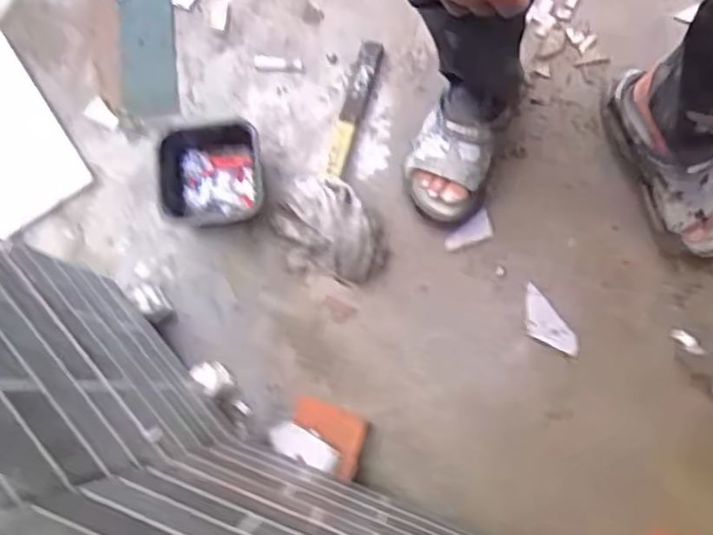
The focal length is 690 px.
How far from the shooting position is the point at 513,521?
962mm

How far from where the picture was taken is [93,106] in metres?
1.112

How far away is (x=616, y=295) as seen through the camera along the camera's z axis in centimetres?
102.7

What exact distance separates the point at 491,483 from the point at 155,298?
1.856 ft

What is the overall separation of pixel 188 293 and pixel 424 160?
16.62 inches

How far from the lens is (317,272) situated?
3.565 feet

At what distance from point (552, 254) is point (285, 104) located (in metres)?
0.493

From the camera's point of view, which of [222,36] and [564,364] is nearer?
[564,364]

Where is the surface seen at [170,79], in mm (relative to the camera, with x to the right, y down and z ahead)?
(-302, -306, 1129)

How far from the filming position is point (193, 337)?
104.5 cm

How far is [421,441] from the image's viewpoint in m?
1.016

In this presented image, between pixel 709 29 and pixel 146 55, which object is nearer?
pixel 709 29

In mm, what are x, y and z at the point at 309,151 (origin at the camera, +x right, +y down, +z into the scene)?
(-77, -191, 1134)

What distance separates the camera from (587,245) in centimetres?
104.0

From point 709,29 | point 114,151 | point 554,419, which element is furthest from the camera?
point 114,151

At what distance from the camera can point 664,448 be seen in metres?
0.986

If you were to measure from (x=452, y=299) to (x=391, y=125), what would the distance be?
0.982ft

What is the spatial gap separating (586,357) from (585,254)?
0.513 ft

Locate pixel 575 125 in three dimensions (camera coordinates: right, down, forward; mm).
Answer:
(355, -229, 1107)

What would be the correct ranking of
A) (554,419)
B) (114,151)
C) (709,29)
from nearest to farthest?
(709,29)
(554,419)
(114,151)

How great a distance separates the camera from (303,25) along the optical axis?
3.769 feet

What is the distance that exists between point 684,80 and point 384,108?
0.460 meters
